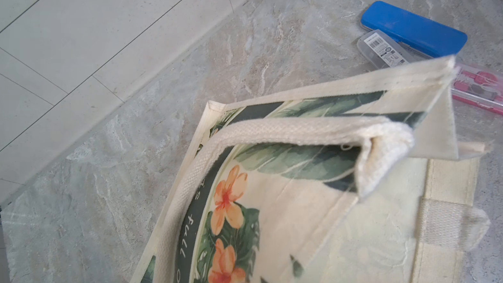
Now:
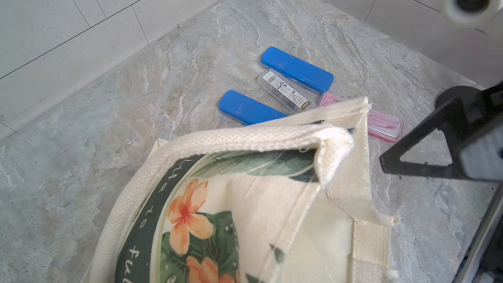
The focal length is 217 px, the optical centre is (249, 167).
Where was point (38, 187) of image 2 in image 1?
[141, 152]
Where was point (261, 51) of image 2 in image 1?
[363, 7]
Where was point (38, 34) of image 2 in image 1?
[141, 11]
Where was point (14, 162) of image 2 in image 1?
[124, 129]
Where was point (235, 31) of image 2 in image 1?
out of view
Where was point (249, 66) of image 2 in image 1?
[344, 28]
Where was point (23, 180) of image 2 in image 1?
[131, 145]
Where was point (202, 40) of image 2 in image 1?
[289, 1]
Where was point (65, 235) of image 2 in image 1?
[161, 197]
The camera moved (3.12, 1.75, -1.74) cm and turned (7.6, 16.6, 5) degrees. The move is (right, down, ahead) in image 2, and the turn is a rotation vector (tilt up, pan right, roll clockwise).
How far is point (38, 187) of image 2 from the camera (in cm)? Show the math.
Match in image 1: (141, 152)
Lens distortion: small
Without the rotation = (141, 152) rotated by (-7.6, -16.6, -5) degrees = (46, 196)
Parallax in y = 196 − 187 = 9 px, too small to triangulate
Depth ≈ 36.8 cm
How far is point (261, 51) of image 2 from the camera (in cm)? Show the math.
Match in image 1: (363, 7)
Lens distortion: small, but non-square pixels can throw off triangulation
Depth ≈ 49.8 cm
